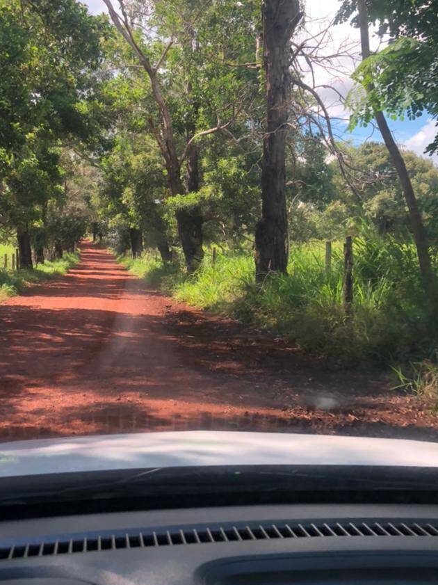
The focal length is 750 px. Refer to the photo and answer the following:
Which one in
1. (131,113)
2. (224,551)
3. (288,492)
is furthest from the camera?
(131,113)

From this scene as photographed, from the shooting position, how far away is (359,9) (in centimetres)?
942

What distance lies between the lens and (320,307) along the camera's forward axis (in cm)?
1150

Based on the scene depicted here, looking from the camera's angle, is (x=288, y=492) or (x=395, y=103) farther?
(x=395, y=103)

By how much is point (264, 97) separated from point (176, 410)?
1318cm

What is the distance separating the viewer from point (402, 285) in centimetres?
1069

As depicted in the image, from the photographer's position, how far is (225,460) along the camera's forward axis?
3398 mm

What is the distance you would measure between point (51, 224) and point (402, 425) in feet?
127

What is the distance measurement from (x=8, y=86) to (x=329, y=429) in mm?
8904

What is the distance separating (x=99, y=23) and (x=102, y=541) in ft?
48.0

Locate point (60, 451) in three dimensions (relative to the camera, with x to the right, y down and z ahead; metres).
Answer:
(-0.78, 0.78, 3.68)

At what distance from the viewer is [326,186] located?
78.0ft

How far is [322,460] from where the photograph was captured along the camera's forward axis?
11.5 ft

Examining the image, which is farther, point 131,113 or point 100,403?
point 131,113

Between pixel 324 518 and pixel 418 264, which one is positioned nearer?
pixel 324 518

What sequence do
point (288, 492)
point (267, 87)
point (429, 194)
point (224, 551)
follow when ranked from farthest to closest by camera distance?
point (267, 87) > point (429, 194) > point (288, 492) > point (224, 551)

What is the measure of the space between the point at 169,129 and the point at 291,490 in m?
20.9

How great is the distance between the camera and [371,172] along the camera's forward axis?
48.4ft

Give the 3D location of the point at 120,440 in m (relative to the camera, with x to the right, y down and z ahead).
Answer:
(-0.54, 0.81, 4.10)

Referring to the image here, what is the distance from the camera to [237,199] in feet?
84.4

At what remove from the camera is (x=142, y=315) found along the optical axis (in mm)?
16605

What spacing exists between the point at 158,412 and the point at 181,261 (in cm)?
2090

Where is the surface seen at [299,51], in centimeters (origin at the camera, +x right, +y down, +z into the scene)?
(155, -465, 1446)
